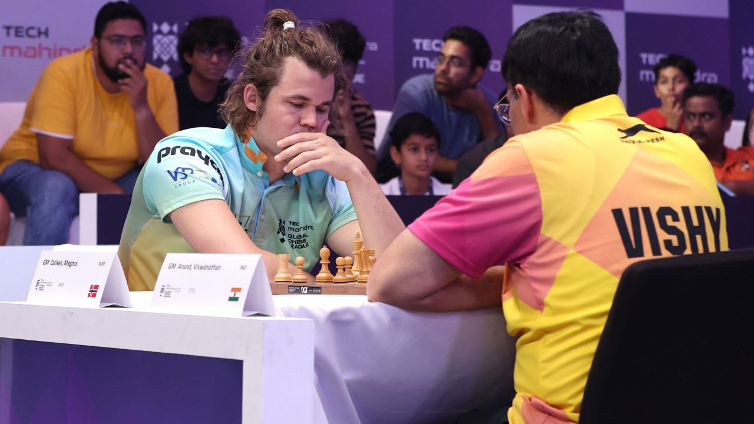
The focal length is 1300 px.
Q1. What's the chess player in teal jersey seen at (258, 169)'s width?
A: 0.17 meters B: 0.28 meters C: 0.45 meters D: 0.72 meters
A1. C

Q2. When you look at this picture and think about how far things are from the camera, which would you say is nearer, the yellow and pink polo shirt seen at (574, 235) or the chess player in teal jersey seen at (258, 169)?
A: the yellow and pink polo shirt B: the chess player in teal jersey
A2. A

Q3. How long is the name plate seen at (212, 285) in reality?
A: 0.29 meters B: 0.18 meters
A3. B

